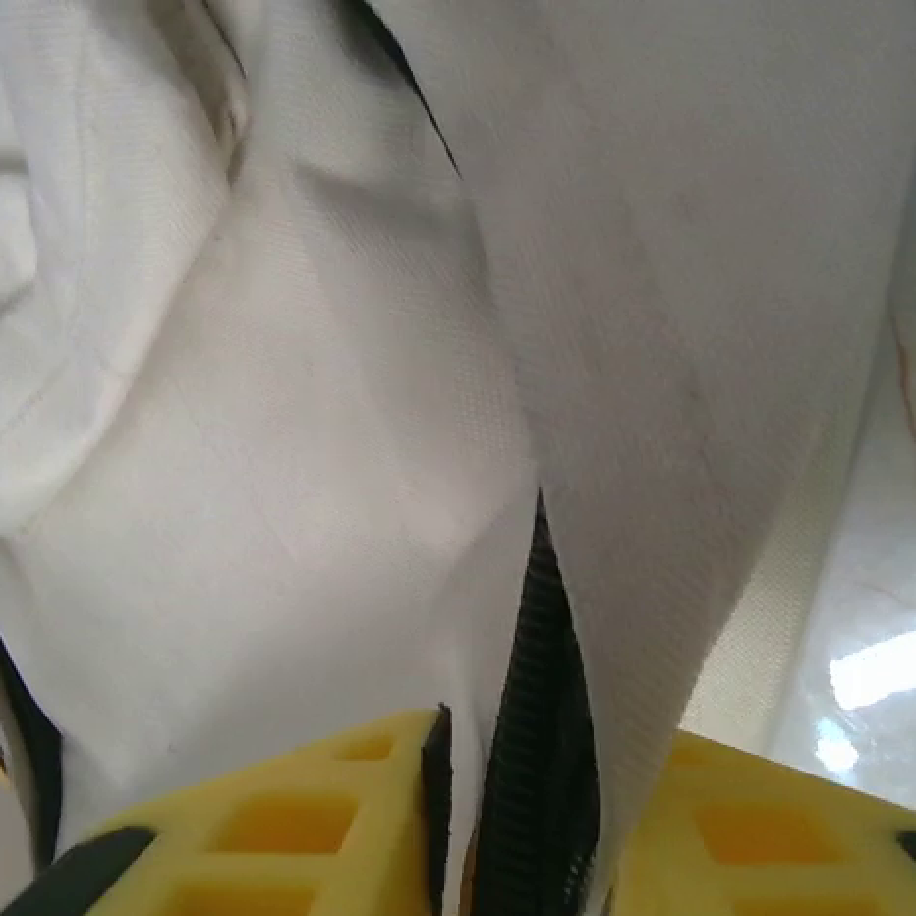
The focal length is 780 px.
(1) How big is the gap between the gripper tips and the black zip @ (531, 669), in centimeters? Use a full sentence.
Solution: The straight-line distance between the gripper tips and the black zip @ (531, 669) is 2.0 cm.
